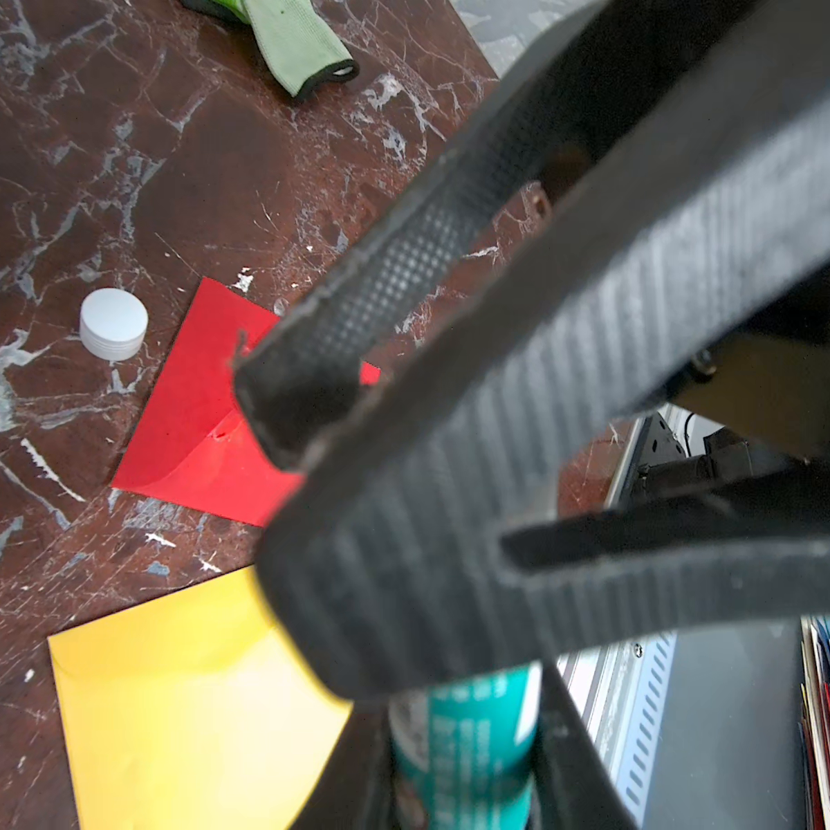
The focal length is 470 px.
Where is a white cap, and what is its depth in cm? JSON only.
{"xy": [113, 324], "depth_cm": 20.1}
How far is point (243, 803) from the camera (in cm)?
20.1
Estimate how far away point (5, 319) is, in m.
0.195
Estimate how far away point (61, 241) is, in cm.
21.5
